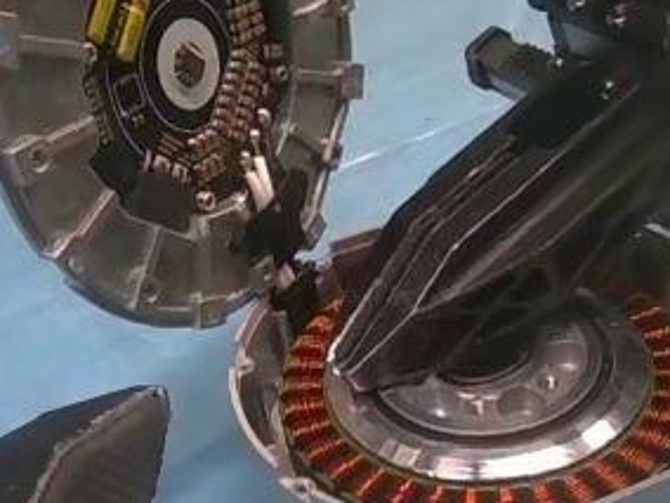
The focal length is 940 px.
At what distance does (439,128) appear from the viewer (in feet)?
1.042

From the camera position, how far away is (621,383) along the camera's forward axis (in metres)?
0.162

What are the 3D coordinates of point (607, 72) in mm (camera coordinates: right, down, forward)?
(49, -32, 166)

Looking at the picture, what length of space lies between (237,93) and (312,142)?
20 millimetres

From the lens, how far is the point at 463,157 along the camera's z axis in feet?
0.574

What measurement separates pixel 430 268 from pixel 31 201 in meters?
0.067

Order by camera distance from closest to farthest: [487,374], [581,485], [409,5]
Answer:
[581,485]
[487,374]
[409,5]

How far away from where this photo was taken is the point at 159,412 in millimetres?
103

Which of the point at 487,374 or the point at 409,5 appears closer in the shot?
the point at 487,374

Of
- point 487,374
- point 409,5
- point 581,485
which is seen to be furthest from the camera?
point 409,5

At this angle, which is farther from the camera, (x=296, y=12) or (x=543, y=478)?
(x=296, y=12)

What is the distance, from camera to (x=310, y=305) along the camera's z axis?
7.37 inches

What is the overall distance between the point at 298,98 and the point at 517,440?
0.078 meters

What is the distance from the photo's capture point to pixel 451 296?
0.528 feet

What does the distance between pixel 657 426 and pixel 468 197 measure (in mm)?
52

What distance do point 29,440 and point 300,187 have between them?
0.351 feet

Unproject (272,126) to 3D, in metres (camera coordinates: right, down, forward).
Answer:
(-0.012, -0.024, 0.180)

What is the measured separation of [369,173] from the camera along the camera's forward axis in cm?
29.7

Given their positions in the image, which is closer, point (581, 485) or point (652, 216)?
point (581, 485)

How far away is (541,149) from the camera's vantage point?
16.8cm

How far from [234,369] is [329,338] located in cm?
2.0

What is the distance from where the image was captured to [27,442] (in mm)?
83

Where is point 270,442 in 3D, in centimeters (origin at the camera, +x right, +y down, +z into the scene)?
(-1.1, 3.5, 16.6)
